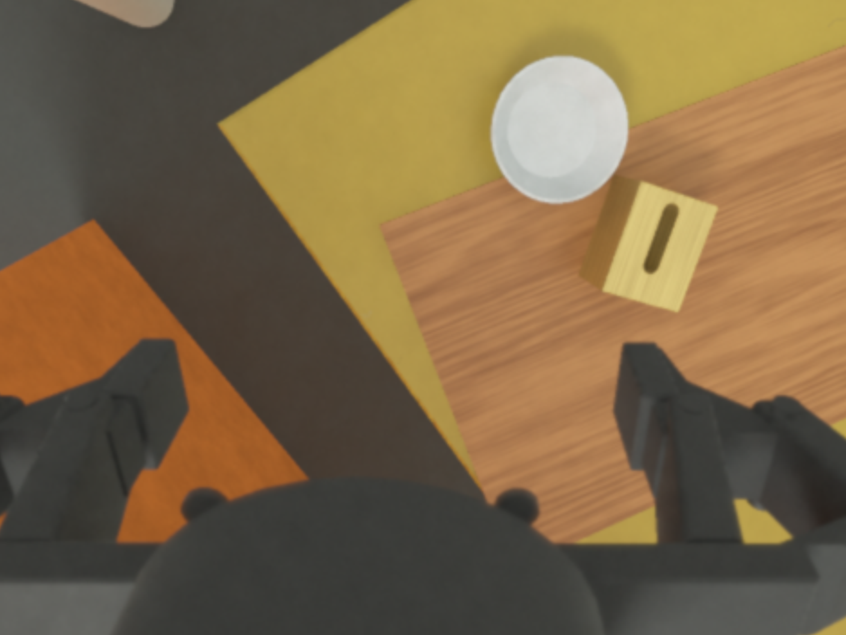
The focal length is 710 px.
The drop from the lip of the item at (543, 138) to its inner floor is 1.4 cm.
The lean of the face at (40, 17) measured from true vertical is 90°.
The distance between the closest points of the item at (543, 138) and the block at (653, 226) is 0.9 cm.
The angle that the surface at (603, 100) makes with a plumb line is 38°.
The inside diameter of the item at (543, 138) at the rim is 7.5 cm.
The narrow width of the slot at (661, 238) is 1.0 cm.
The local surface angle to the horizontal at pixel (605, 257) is 89°.
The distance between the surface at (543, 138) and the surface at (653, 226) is 7.9 cm.
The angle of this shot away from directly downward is 19°.
